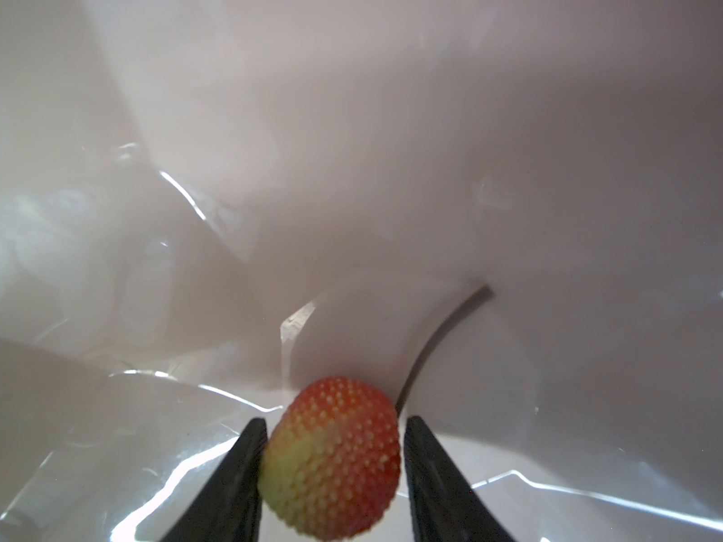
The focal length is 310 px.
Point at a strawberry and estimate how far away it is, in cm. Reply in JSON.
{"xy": [327, 484], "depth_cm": 7.1}
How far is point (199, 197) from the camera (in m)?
0.070
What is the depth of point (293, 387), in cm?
9.4
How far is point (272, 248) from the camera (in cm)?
7.7
